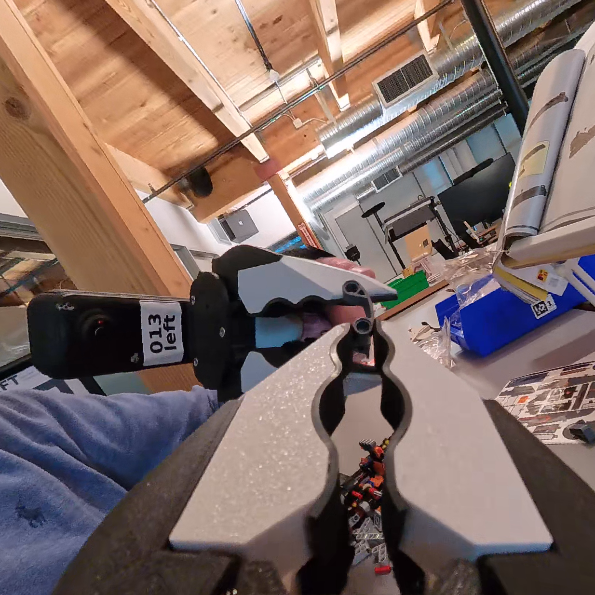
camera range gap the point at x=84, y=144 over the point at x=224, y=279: 78.5 centimetres
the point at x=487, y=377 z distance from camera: 56.6 centimetres
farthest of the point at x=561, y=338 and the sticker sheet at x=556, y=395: The point at x=561, y=338
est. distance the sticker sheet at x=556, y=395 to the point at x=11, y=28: 127.8 centimetres
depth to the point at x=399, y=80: 475.6 centimetres
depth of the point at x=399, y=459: 7.1 centimetres
